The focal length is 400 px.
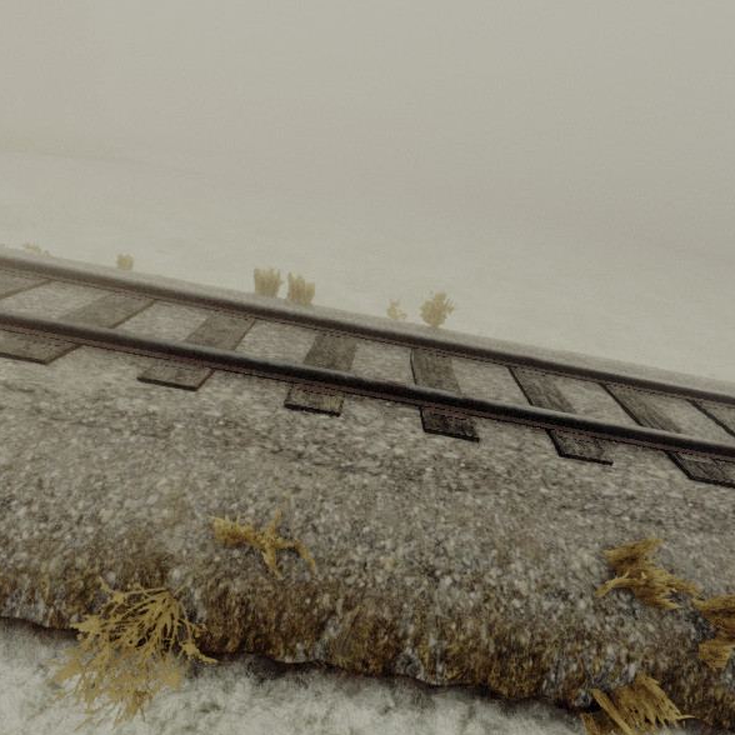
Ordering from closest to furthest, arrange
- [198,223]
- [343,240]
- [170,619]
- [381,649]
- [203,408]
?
[170,619]
[381,649]
[203,408]
[198,223]
[343,240]

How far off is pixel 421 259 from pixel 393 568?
17.3 meters

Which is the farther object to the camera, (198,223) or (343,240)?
(343,240)

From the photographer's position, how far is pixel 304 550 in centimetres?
263

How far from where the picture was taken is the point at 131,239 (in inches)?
492

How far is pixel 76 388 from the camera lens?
3.67 metres

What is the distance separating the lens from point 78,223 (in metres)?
12.7

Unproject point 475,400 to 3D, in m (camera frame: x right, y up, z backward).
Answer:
(1.17, -0.35, -4.30)

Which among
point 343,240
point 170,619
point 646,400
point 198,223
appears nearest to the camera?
point 170,619

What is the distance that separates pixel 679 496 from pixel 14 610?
17.8 ft

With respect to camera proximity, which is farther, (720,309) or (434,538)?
(720,309)

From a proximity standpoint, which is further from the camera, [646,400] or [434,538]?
[646,400]

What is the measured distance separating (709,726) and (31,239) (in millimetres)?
14949

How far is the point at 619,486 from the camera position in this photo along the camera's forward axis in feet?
12.6

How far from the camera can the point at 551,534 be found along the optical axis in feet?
10.8

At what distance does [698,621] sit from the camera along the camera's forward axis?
9.68ft

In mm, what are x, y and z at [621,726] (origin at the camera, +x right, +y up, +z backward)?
(1564, -2200, -2474)

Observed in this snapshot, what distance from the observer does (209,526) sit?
2.88 m

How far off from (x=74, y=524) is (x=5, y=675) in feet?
3.03

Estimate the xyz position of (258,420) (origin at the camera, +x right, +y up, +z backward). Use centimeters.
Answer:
(-100, -48, -373)

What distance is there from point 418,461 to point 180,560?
2.01 m

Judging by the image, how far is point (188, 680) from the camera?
266 cm
